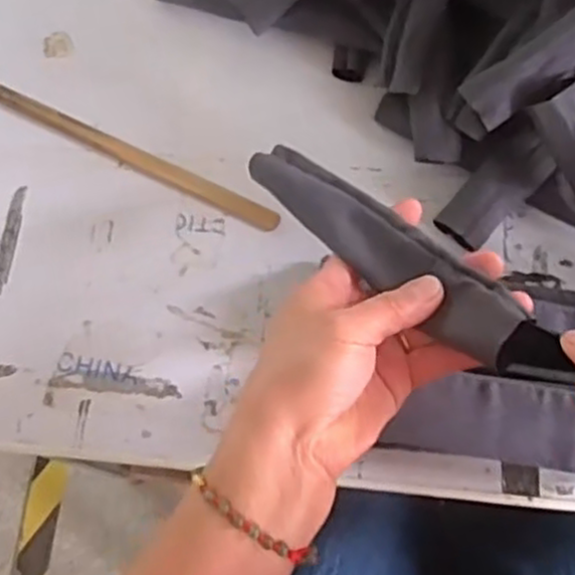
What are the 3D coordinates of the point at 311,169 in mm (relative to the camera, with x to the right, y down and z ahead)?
(14, -72, 439)

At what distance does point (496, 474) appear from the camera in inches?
18.16

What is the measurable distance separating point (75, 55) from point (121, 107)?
6.3 centimetres

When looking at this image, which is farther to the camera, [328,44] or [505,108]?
[328,44]

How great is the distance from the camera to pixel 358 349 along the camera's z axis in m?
0.360

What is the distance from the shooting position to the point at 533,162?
491 mm

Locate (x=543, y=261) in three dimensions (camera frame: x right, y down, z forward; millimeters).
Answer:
(171, -19, 503)

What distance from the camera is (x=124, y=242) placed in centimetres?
51.1

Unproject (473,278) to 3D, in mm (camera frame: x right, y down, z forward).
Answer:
(93, -6, 374)

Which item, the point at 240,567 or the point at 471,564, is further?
the point at 471,564

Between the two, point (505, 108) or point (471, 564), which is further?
point (471, 564)

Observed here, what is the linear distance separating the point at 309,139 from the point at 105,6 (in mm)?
205

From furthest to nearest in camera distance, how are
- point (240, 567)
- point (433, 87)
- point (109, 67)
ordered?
1. point (109, 67)
2. point (433, 87)
3. point (240, 567)

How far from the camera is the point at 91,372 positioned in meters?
0.486

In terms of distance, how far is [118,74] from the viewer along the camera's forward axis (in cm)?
54.8

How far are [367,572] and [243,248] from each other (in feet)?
0.752

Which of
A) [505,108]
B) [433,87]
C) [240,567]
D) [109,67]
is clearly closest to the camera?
[240,567]

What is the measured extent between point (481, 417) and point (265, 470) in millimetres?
157

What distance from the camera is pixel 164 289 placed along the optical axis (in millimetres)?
501

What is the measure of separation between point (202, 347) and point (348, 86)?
0.217 meters

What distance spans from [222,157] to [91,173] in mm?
95

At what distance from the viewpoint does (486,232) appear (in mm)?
489

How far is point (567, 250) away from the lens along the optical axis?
1.650 ft
